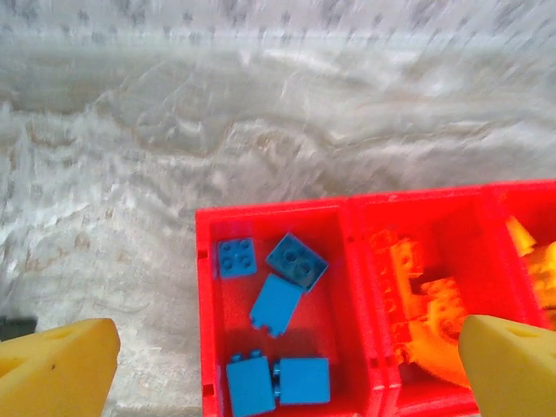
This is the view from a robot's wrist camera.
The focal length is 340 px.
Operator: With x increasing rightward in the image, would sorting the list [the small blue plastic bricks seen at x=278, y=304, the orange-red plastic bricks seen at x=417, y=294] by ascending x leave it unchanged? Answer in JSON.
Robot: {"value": "yes"}
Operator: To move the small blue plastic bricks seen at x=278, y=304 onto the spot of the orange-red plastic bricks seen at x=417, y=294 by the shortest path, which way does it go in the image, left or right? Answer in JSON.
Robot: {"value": "right"}
